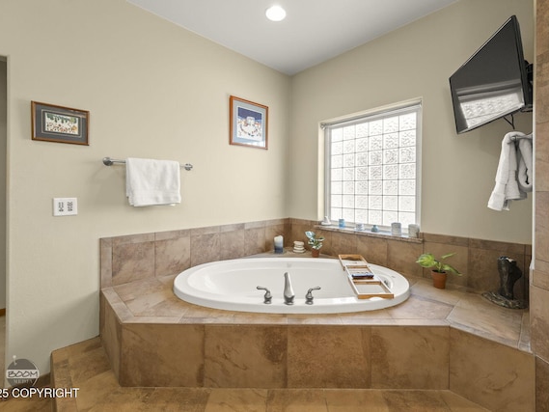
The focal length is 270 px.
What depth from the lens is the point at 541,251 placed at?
48.1 inches

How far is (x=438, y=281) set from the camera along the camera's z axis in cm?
196

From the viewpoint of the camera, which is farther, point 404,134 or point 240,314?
point 404,134

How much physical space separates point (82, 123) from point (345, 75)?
2.33 metres

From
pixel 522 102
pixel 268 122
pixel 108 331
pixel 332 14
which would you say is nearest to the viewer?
pixel 522 102

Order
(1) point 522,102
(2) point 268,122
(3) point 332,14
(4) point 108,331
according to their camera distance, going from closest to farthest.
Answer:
1. (1) point 522,102
2. (4) point 108,331
3. (3) point 332,14
4. (2) point 268,122

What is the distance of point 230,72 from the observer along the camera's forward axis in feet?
8.83

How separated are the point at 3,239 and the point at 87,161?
1.66 meters

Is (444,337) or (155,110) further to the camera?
(155,110)

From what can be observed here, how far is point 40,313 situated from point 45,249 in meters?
0.41

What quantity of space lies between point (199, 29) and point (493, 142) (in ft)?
8.23

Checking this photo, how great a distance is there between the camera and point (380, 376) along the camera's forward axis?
1.43 m

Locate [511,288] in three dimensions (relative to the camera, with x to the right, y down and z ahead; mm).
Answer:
(1509, 526, 1670)

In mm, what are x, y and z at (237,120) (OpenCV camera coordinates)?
(-372, -880, 2759)

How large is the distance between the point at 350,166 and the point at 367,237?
0.80 meters

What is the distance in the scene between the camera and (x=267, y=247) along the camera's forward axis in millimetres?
3083

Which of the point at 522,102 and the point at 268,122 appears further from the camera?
the point at 268,122

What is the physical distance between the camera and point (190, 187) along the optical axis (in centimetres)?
245

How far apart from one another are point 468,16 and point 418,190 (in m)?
1.31

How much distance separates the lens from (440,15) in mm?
2060

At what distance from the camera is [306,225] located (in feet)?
10.2

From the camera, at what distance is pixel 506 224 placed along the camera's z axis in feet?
5.91

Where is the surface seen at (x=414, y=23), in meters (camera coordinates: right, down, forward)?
(1.17, -1.52, 2.21)
